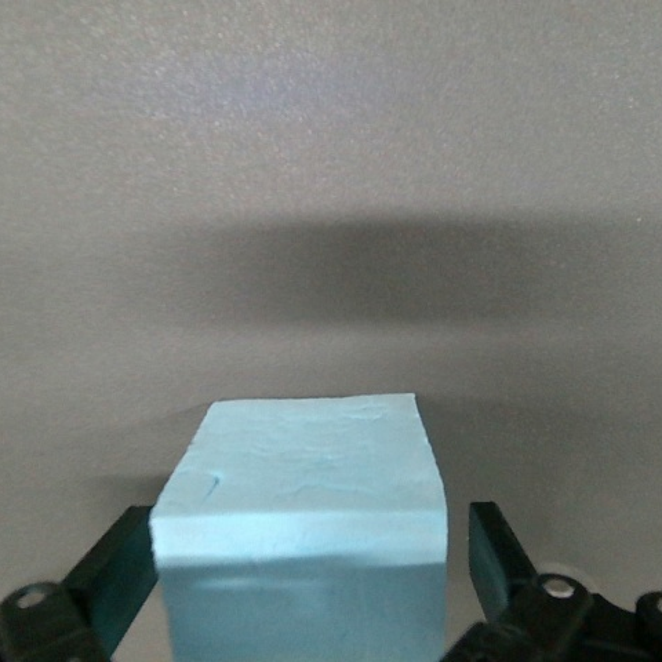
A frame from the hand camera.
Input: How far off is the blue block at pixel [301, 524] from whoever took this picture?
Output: Approximately 0.105 meters.
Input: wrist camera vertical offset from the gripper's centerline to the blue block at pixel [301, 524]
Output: Up 0.030 meters.
